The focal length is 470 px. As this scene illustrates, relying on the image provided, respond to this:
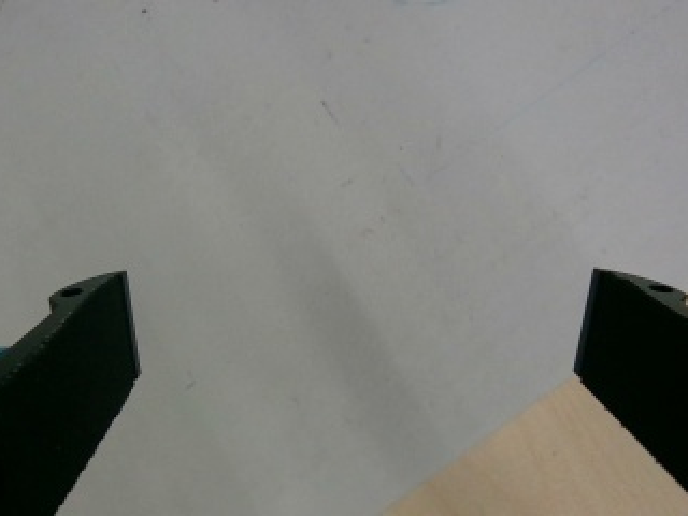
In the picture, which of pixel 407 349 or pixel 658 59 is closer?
pixel 407 349

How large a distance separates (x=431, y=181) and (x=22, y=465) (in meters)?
0.221

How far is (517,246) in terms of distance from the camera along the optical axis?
0.819 ft

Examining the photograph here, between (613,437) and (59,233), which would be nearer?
(59,233)

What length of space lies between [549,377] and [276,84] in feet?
0.683

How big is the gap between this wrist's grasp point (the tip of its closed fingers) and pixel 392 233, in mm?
137

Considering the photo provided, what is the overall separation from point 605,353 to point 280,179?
183mm

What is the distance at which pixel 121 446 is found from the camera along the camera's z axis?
8.97 inches

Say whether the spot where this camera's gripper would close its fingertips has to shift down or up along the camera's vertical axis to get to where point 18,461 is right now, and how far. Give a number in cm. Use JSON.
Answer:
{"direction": "down", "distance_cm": 2.1}

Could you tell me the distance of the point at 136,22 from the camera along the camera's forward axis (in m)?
0.249

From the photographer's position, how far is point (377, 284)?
0.798 feet

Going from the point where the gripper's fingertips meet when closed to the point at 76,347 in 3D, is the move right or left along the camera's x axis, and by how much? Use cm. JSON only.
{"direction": "left", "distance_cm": 4.3}

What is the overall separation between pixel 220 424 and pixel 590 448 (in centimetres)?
19.7

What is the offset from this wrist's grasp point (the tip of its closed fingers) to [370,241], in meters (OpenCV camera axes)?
(0.014, -0.015, 0.132)

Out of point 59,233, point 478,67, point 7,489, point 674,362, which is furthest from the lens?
point 478,67

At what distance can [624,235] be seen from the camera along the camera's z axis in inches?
10.00

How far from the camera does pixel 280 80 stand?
0.820 ft

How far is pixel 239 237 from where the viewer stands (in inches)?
9.48

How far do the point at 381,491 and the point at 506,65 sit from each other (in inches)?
9.13

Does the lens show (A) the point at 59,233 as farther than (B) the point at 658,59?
No

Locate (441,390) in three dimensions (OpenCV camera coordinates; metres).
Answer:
(0.049, 0.067, 0.241)

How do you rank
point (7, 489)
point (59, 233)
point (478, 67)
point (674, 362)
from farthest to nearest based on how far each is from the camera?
point (478, 67) → point (59, 233) → point (674, 362) → point (7, 489)

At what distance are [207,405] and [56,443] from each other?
174mm

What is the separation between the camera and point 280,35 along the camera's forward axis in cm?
25.2

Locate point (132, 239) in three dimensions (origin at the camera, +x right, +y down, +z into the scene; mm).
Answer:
(-111, -10, 237)

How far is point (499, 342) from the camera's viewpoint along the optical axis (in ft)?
0.804

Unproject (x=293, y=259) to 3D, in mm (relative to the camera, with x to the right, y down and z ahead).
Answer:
(-26, 1, 242)
